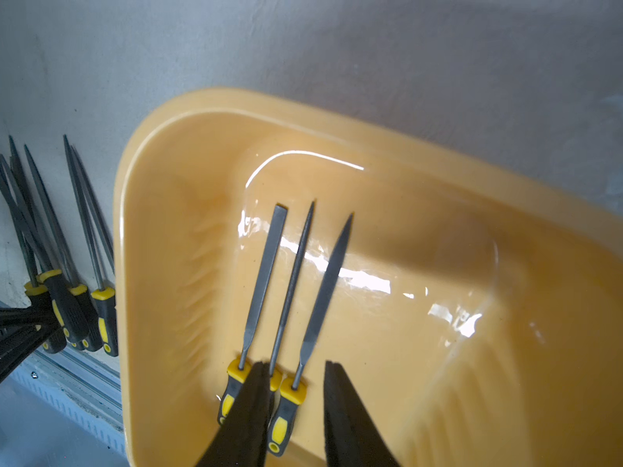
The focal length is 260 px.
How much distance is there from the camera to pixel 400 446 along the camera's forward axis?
164 millimetres

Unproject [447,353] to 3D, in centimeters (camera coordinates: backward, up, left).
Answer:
(-13.9, -5.7, -6.9)

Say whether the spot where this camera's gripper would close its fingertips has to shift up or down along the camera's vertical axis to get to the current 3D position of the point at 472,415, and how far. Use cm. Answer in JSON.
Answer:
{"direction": "down", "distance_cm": 2.7}

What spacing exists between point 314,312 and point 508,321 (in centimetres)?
9.0

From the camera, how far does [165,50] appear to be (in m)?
0.135

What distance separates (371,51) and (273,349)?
159 mm

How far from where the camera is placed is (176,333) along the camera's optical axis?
5.74 inches

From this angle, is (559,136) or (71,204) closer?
(559,136)

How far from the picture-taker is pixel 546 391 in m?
0.096

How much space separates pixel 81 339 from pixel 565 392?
30.8 cm

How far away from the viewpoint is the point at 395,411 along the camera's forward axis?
0.526 feet

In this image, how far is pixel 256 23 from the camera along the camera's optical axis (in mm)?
119

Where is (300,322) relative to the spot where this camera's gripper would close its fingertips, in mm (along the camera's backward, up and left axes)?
(-65, 0, 2)

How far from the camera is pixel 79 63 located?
15.4 cm

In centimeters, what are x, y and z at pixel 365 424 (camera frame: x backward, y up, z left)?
(-6.9, -4.6, -1.4)

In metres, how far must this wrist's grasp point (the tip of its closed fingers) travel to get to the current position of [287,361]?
0.083

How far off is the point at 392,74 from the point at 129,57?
145mm

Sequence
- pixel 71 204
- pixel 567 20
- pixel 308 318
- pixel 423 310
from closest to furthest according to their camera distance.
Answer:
1. pixel 567 20
2. pixel 423 310
3. pixel 308 318
4. pixel 71 204

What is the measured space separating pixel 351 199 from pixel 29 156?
0.837 ft

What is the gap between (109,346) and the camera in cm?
21.8

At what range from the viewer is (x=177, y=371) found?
0.521 ft

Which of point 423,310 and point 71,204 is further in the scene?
point 71,204

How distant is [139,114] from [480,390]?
22.6cm

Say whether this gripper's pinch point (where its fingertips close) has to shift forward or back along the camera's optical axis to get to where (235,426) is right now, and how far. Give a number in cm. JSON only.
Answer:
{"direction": "back", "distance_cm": 3.0}

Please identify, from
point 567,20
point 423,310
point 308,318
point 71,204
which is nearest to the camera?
point 567,20

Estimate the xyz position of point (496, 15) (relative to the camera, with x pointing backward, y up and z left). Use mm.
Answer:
(-96, 72, -65)
